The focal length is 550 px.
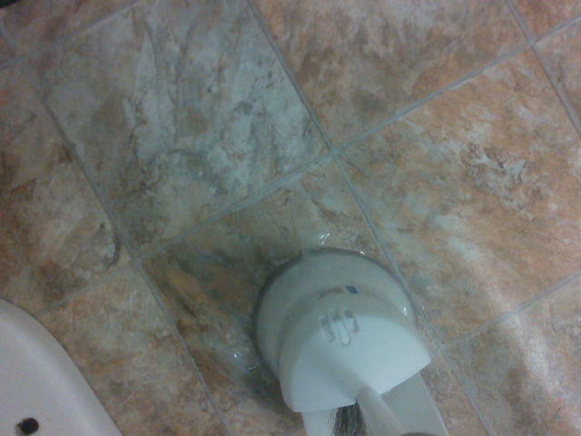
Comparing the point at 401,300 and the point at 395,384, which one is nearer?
the point at 395,384

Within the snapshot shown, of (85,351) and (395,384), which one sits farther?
(85,351)

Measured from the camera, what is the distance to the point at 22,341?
0.456 meters

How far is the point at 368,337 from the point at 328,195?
6.96 inches

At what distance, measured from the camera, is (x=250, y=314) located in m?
0.476

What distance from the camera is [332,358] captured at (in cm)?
31.4

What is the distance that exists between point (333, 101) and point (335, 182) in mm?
68

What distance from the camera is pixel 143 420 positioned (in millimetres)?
479

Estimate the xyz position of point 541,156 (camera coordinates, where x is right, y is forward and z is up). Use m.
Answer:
(0.212, 0.472, 0.047)

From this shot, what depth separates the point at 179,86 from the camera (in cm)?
46.4

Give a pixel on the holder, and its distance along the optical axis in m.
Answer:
(337, 328), 0.324 m

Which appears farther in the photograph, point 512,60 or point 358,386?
point 512,60

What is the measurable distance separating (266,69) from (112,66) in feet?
0.420

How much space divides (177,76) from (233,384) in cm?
26.6

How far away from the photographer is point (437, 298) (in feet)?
1.562

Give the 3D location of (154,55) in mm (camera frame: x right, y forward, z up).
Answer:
(-113, 461, 130)

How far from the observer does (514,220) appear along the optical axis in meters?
0.473

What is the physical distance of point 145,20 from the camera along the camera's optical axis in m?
0.459
